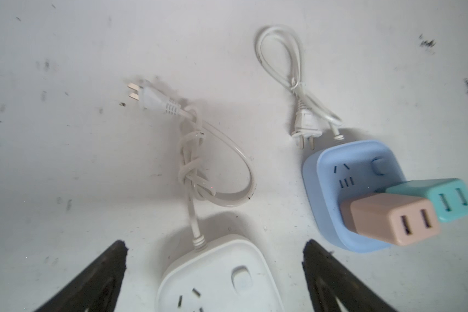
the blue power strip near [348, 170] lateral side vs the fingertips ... Right
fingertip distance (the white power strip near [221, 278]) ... 0.080 metres
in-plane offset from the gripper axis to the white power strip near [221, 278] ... 0.007 metres right, 0.075 metres down
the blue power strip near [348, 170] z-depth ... 0.191 metres
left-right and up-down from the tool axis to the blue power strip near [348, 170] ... 0.142 metres right, 0.021 metres down
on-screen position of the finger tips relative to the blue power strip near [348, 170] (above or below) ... Below
